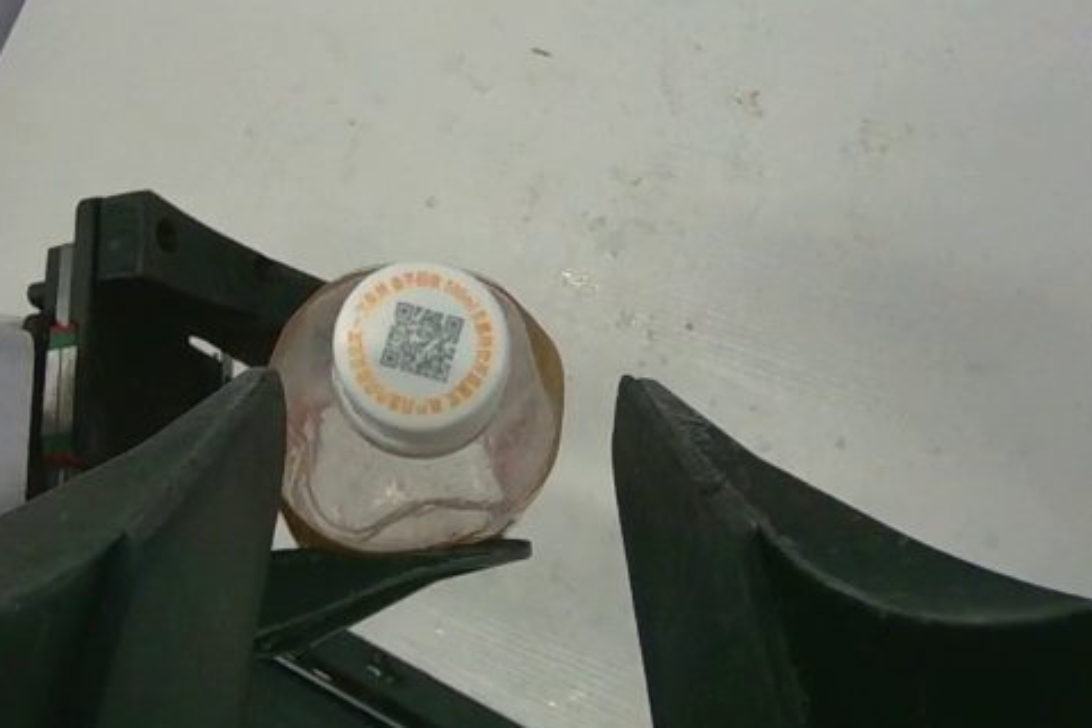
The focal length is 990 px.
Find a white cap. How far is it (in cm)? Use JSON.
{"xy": [419, 342], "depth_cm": 16.1}
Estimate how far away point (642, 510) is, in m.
0.124
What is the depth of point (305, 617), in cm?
23.0
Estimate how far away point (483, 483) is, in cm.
18.6
